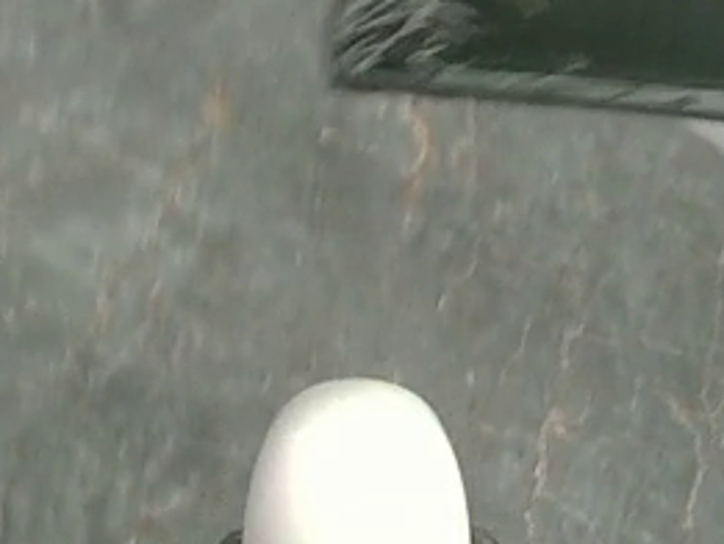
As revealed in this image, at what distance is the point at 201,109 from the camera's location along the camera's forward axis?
0.521 m

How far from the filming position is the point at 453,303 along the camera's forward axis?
0.495 metres

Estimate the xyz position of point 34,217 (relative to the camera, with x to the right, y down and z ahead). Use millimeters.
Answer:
(-128, -20, 435)

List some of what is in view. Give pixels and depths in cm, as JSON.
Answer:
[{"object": "charging case", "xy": [356, 487], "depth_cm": 10.5}]

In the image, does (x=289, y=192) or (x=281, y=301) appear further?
(x=289, y=192)

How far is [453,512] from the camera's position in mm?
107

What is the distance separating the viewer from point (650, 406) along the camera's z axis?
19.62 inches

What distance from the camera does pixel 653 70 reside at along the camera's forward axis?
0.511ft

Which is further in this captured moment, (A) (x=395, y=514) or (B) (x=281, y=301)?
(B) (x=281, y=301)

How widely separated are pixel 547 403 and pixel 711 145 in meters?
0.290

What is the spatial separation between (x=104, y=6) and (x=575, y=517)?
1.079 ft

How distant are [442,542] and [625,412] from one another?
0.404m

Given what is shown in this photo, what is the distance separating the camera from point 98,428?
37.8cm

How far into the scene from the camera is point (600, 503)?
444mm

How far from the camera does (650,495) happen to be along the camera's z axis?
459 mm

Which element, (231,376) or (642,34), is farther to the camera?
(231,376)

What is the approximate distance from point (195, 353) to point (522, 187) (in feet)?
0.758

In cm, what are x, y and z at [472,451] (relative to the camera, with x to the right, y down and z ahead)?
(4.5, 7.3, 43.7)
